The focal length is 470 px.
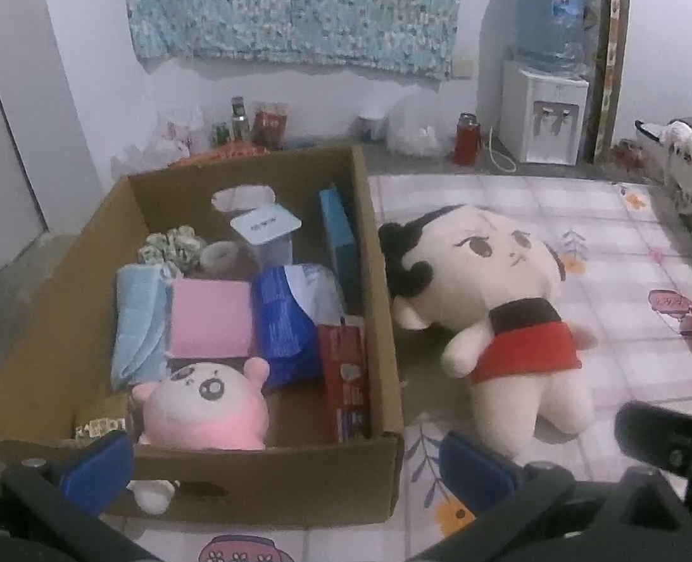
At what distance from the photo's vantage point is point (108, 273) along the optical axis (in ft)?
1.499

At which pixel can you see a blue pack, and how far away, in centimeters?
(289,318), 41.2 centimeters

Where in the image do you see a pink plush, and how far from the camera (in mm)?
(201,406), 305 mm

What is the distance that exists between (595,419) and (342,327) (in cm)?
23.9

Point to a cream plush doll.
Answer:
[498,318]

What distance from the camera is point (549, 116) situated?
1590mm

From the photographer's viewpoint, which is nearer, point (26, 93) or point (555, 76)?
point (26, 93)

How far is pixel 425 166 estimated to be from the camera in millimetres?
1677

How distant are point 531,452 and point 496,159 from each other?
156.0cm

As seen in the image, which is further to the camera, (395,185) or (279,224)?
(395,185)

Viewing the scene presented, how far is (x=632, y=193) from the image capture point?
2.121 ft

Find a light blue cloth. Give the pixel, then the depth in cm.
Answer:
(138,319), 42.9 cm

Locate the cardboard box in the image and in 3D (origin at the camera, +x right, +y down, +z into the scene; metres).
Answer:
(378, 299), at (0.022, 0.012, 0.326)

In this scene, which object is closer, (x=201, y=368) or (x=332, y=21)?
(x=201, y=368)

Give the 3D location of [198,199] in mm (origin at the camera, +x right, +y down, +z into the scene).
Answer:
(-176, -101, 554)

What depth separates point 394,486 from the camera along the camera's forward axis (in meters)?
0.277

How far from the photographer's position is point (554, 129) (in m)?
1.624

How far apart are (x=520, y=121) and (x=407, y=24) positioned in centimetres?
54.4

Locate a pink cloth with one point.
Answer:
(210, 319)

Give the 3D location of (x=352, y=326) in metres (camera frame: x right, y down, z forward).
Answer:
(0.006, 0.039, 0.408)

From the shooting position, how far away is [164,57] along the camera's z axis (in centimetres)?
159.4

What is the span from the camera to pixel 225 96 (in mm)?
1727

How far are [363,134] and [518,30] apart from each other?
0.748 meters
